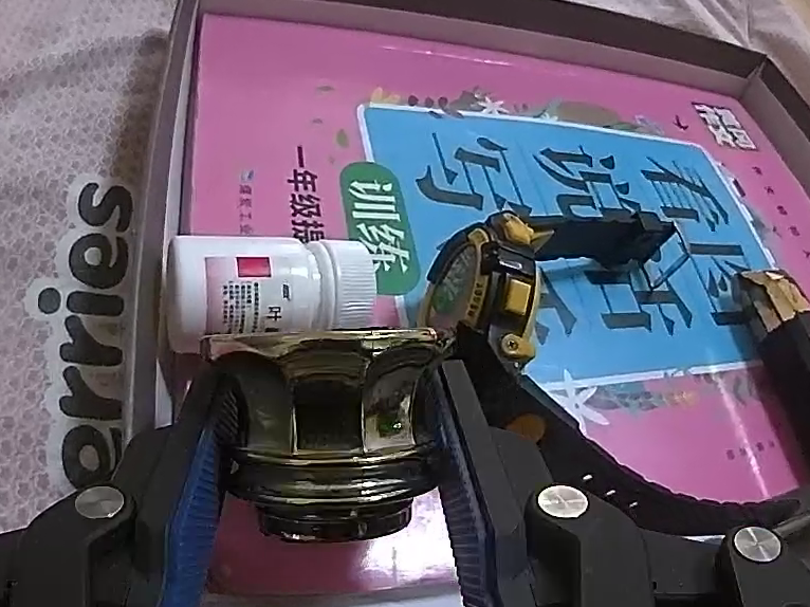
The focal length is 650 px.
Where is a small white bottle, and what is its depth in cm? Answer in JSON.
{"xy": [222, 283], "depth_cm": 13.8}
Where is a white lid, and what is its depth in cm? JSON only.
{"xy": [357, 274], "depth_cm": 15.1}
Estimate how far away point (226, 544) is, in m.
0.124
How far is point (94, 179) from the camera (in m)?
0.187
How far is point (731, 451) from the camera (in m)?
0.164
